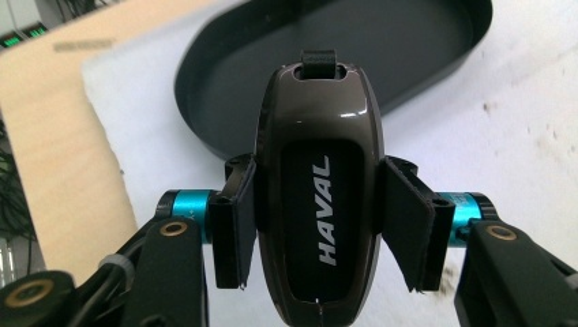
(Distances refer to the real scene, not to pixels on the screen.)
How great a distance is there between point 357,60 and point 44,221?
0.32 metres

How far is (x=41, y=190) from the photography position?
26.3cm

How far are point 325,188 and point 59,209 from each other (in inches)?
10.81

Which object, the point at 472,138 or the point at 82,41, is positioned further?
the point at 82,41

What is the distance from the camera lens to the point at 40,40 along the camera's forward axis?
0.33m

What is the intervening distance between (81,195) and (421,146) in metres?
0.30

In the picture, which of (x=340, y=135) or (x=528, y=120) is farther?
(x=528, y=120)

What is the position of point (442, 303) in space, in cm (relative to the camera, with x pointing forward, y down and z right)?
(21.0, 10.0, 10.9)

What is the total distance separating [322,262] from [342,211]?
16mm

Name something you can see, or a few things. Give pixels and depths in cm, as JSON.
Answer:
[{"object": "black oval tray", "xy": [438, 41], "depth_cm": 28.5}]

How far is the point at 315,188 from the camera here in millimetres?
81

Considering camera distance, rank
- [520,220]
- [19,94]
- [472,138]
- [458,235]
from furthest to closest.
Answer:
1. [19,94]
2. [472,138]
3. [520,220]
4. [458,235]

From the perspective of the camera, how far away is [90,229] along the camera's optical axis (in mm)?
247

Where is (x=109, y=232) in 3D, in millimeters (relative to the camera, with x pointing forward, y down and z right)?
(245, 57, -150)

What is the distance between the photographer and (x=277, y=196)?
8.2cm

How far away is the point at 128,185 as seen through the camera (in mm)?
246

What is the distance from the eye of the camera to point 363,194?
82mm

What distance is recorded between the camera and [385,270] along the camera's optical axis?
0.716ft
